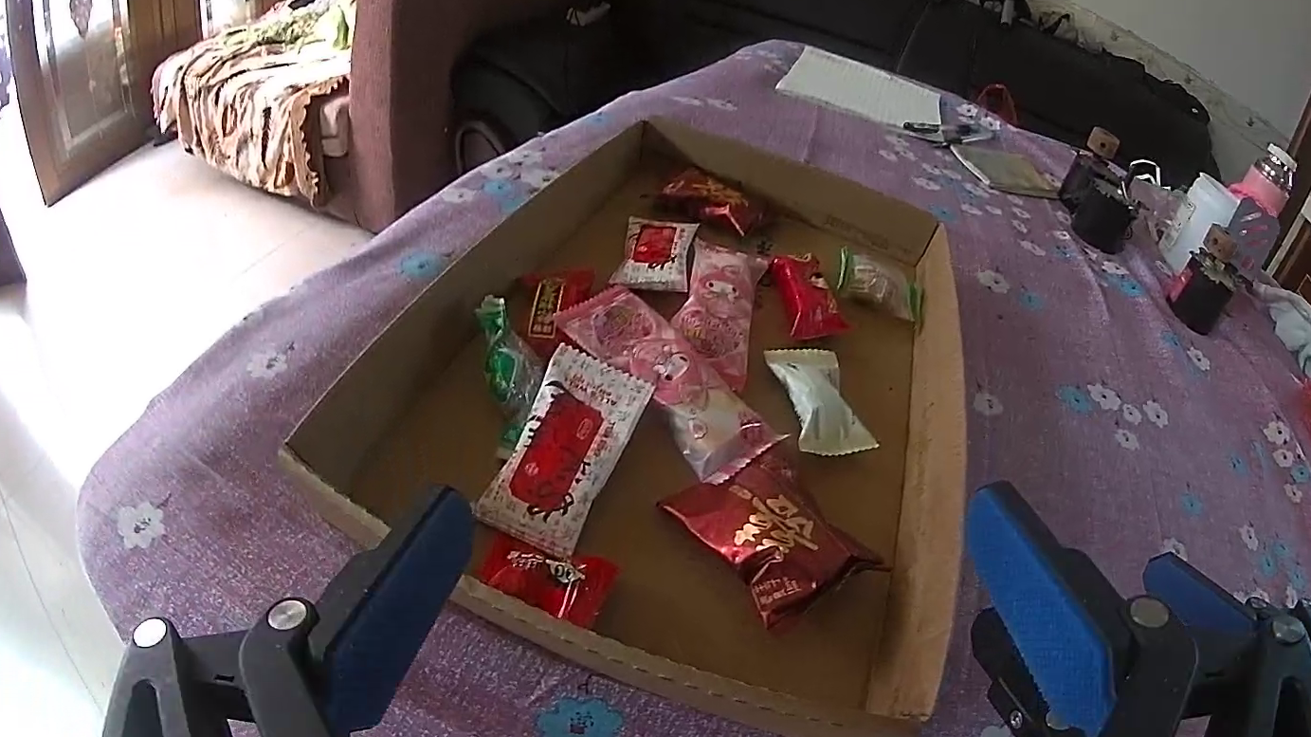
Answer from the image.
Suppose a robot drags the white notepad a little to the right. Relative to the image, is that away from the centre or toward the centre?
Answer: Away from the centre.
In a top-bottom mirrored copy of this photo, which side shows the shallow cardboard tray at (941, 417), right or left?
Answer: Right.
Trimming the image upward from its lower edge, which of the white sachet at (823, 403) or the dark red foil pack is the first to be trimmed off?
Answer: The dark red foil pack.
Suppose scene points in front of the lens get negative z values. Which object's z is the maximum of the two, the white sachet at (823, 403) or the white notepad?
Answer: The white sachet.
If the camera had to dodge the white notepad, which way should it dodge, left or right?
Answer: Left.
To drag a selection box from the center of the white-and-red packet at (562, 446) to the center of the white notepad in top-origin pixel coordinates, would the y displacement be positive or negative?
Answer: Negative.
